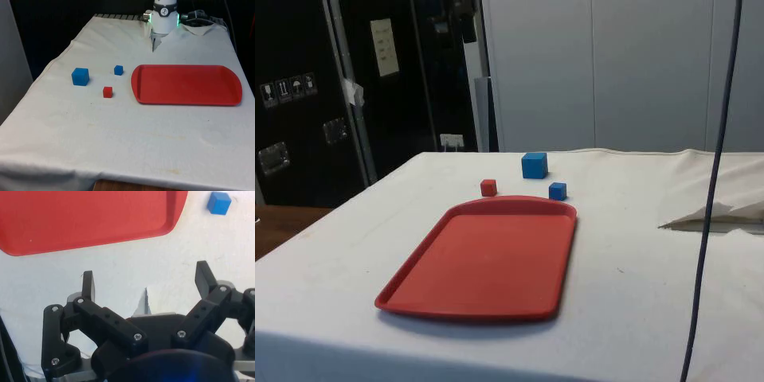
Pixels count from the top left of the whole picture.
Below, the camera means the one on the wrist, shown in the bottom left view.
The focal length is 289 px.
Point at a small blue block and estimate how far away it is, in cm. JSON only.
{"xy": [220, 202], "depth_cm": 51.8}
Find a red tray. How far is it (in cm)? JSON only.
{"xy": [78, 215], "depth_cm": 56.0}
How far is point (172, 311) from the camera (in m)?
0.76
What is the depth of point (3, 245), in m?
0.59
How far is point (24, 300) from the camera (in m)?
0.73
